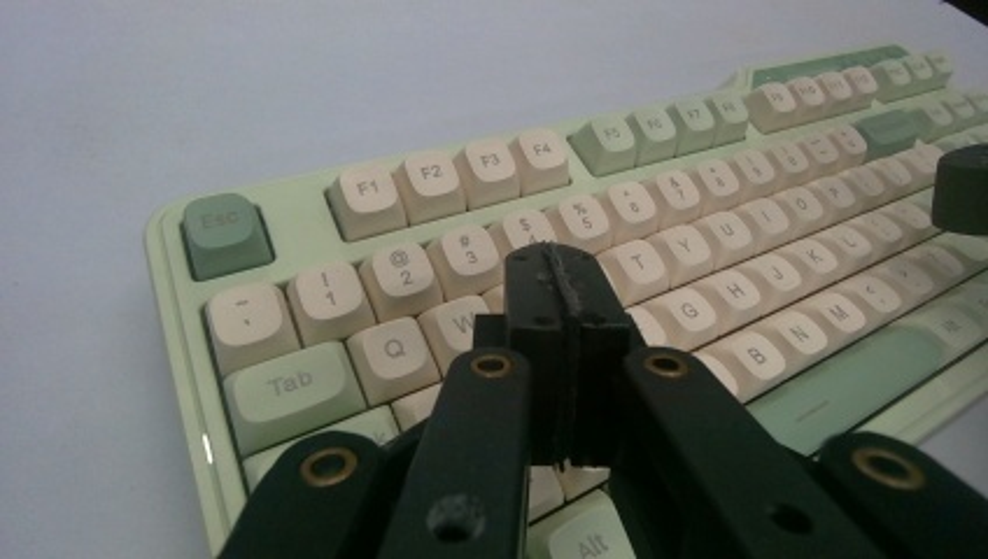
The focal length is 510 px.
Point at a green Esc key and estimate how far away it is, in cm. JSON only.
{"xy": [227, 248], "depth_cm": 12.2}
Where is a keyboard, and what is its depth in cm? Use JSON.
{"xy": [742, 192], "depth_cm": 17.7}
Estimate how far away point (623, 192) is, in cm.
15.8
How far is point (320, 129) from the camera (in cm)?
20.5
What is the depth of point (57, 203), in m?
0.164
